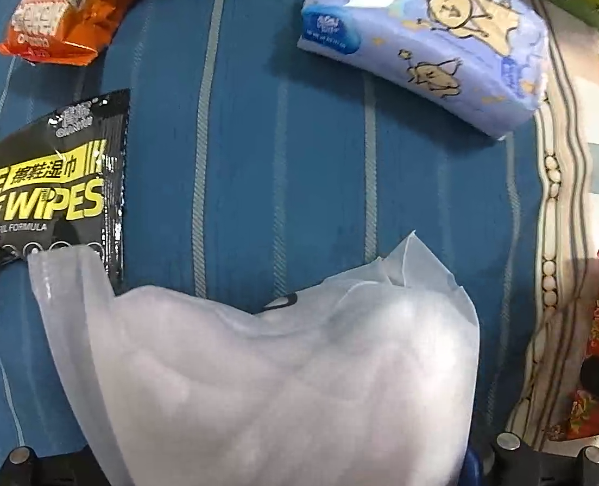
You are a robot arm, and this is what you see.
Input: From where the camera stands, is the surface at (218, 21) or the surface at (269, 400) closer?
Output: the surface at (269, 400)
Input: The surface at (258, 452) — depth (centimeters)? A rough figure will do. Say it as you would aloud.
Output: six centimetres
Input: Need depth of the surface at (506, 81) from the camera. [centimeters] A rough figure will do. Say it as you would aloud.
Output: thirteen centimetres
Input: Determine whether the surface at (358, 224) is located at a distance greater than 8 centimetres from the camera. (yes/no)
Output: yes
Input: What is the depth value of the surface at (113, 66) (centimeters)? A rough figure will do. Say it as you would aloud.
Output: seventeen centimetres
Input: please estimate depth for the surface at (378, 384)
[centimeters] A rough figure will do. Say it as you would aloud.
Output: seven centimetres
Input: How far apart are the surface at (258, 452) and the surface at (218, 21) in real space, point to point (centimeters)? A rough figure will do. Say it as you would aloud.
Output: twenty-two centimetres
